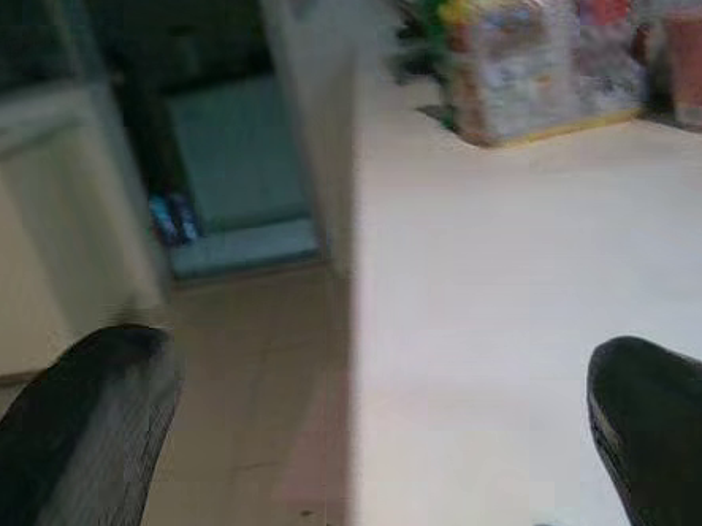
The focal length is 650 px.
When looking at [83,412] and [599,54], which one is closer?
[83,412]

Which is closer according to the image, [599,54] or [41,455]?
[41,455]

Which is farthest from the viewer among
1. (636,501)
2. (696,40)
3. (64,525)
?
(696,40)

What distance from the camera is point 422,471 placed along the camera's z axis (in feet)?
0.64

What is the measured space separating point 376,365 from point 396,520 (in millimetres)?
85

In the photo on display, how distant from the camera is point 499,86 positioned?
1.702ft

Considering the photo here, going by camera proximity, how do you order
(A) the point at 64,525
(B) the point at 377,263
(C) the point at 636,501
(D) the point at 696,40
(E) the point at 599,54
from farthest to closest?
1. (E) the point at 599,54
2. (D) the point at 696,40
3. (B) the point at 377,263
4. (C) the point at 636,501
5. (A) the point at 64,525

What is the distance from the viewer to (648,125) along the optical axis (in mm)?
508

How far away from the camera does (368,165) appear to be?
575 mm

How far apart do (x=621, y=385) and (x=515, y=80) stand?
46.4 centimetres

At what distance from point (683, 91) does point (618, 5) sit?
88 mm

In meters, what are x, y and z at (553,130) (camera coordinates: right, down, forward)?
(0.163, -0.106, 0.533)

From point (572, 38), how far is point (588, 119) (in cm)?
6.4

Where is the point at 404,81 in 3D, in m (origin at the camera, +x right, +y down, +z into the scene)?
(0.081, -0.274, 1.001)

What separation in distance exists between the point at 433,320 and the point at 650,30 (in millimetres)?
362

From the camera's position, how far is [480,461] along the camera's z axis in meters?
0.19

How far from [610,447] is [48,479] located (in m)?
0.07

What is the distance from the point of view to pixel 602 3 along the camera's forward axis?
50.1 cm

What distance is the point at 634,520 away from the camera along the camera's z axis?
0.287 ft

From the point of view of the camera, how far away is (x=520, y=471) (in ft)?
0.61

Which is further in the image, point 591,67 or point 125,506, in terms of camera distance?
point 591,67

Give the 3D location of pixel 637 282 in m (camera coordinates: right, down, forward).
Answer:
(0.122, 0.009, 0.278)

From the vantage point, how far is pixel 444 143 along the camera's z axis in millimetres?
592
